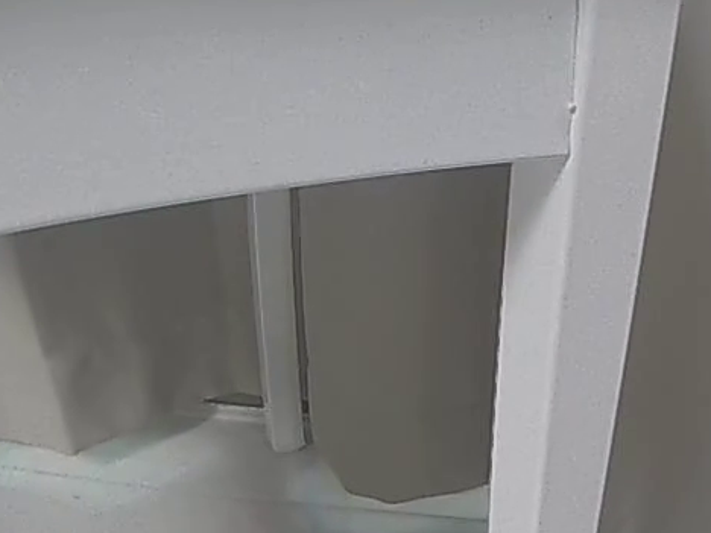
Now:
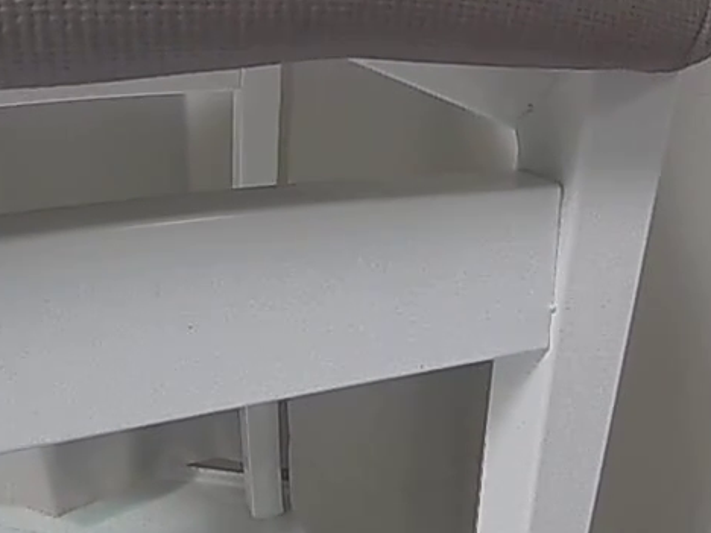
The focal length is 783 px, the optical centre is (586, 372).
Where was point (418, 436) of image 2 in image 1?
[436, 354]
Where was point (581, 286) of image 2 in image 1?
[605, 80]
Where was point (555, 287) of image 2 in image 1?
[574, 83]
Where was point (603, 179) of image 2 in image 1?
out of view
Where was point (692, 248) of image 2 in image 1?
out of view
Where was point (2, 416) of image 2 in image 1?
out of view
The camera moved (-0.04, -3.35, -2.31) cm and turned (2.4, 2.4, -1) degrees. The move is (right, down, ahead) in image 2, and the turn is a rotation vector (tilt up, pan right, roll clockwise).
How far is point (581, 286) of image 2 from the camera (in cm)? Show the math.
Same point in image 1: (605, 80)
Lens distortion: too large to triangulate
Depth: about 18.1 cm
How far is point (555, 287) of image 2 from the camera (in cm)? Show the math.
Same point in image 1: (574, 83)
Lens distortion: too large to triangulate
Depth: about 18.0 cm
